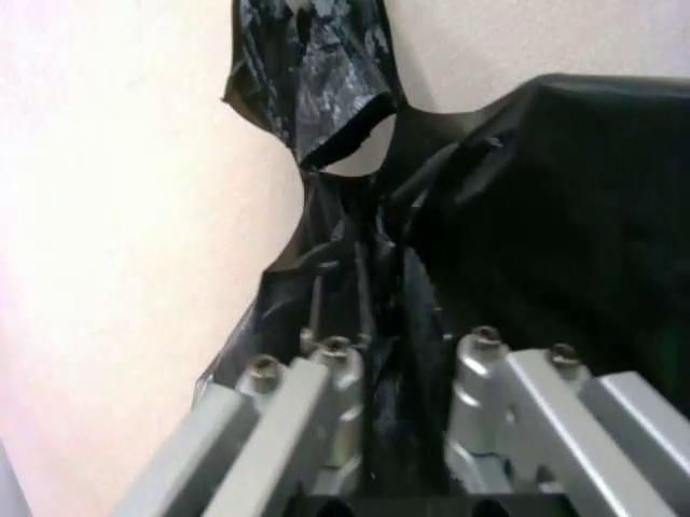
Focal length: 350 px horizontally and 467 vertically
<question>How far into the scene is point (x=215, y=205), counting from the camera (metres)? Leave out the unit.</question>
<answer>0.201</answer>
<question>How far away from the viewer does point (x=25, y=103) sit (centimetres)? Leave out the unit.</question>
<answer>25.4</answer>
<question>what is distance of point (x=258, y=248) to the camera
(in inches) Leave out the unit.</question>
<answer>7.6</answer>
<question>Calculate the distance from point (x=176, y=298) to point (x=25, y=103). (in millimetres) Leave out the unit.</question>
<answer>163</answer>
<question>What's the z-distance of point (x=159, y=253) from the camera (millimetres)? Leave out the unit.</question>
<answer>230</answer>
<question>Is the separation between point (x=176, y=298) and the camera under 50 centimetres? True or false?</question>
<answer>true</answer>
